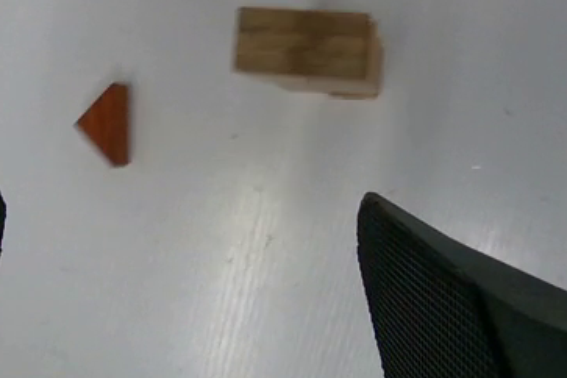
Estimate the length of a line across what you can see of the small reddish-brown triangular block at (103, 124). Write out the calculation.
Physical size ≈ 3.7 cm
Endpoints: (77, 124), (128, 124)
Size in the image = 128 - 77 = 51 px
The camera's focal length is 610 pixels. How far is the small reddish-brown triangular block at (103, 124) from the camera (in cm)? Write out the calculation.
Distance = focal length * physical size / size in the image = 610 * 3.7 / 51 = 44.3 cm
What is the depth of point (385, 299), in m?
0.124
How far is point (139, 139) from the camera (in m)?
0.441
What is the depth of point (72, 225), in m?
0.453
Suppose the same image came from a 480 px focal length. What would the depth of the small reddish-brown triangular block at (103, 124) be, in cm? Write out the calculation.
Distance = focal length * physical size / size in the image = 480 * 3.7 / 51 = 34.8 cm
